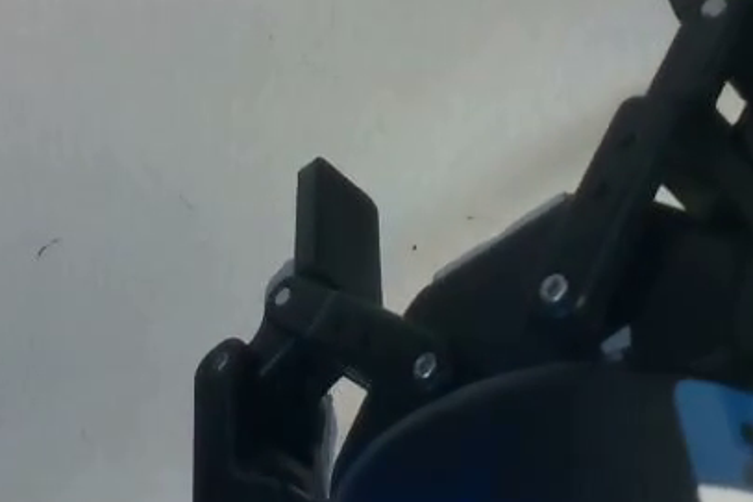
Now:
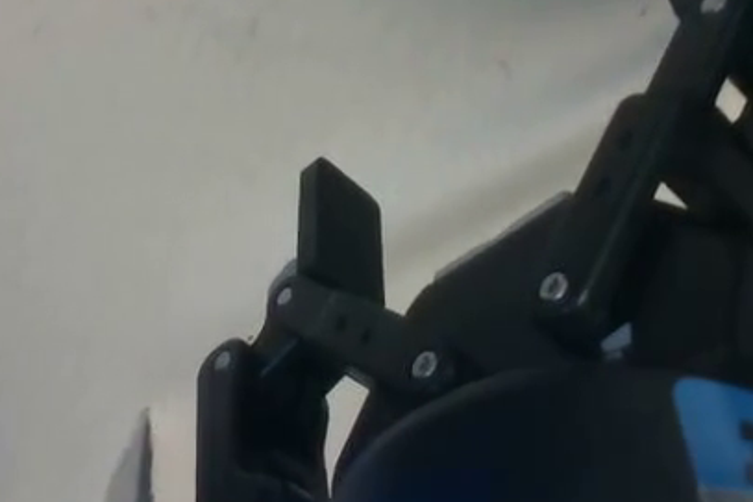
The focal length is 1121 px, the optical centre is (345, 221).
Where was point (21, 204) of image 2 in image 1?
[184, 130]
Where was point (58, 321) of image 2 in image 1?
[228, 238]
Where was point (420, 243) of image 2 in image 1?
[583, 147]
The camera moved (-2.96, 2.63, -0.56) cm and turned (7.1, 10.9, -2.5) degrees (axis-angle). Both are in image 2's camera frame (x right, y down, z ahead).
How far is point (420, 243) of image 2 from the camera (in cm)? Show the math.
In image 1: (583, 147)
Lens distortion: small
With the camera's turn undone = (583, 147) rotated by (-7.1, -10.9, 2.5) degrees = (366, 292)
Parallax in x = 366 − 420 = -54 px
Pixels from centre = 366 − 345 = 21 px
Depth = (focal length × move right − pixels from centre × move ahead) / parallax = (1121 × (-2.96) − 21 × (-0.56)) / (-54) = (-3318.16 − (-11.76)) / (-54) = -3306.4 / (-54) = 61.2 cm
